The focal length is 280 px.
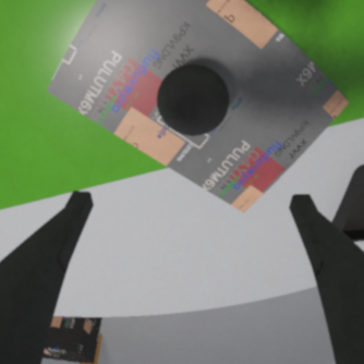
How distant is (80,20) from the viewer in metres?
0.209

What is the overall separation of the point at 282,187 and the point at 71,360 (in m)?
1.245

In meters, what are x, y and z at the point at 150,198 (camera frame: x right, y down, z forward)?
(-0.036, 0.020, 0.319)

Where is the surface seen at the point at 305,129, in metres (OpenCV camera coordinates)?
(0.122, -0.051, 0.251)

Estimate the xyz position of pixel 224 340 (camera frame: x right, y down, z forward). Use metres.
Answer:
(0.405, 1.555, 2.385)

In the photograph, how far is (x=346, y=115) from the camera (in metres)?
0.259

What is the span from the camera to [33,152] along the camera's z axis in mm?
284

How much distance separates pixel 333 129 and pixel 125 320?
2345mm

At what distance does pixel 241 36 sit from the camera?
0.672ft

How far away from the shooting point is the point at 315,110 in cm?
24.0

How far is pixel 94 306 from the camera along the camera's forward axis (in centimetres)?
45.9

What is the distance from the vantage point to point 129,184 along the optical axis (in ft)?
1.012

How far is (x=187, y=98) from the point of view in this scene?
181 mm

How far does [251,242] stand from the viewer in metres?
0.361
